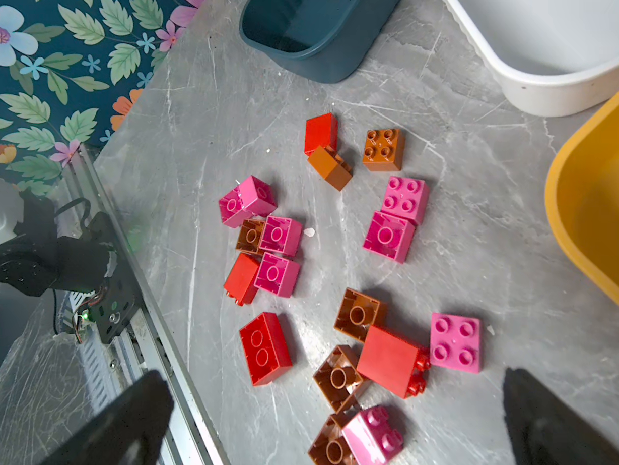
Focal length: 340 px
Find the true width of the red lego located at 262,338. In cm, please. Close to 4.0 cm.
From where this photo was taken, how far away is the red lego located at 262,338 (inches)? That's 11.9 in.
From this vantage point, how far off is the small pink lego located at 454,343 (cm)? The camera is 23.0 cm from the small pink lego located at 454,343.
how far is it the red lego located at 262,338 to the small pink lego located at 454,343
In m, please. Somewhere around 0.162 m.
